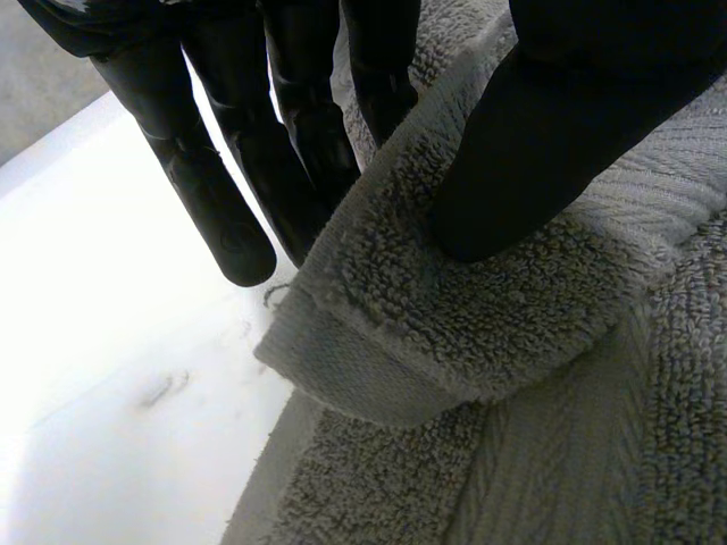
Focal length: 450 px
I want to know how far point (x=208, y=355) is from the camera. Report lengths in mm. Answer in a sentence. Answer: The distance from the camera to point (x=208, y=355) is 191 millimeters.
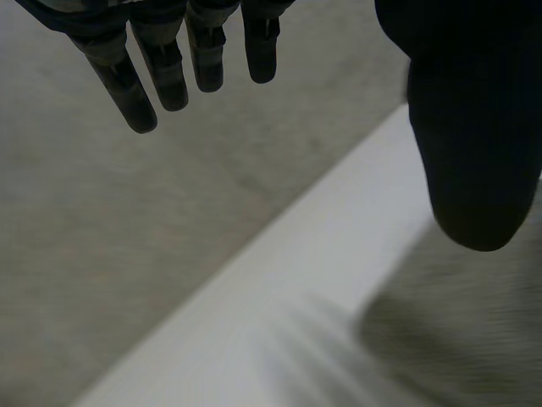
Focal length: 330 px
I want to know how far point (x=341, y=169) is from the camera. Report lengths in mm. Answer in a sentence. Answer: The distance from the camera to point (x=341, y=169) is 728 millimeters.
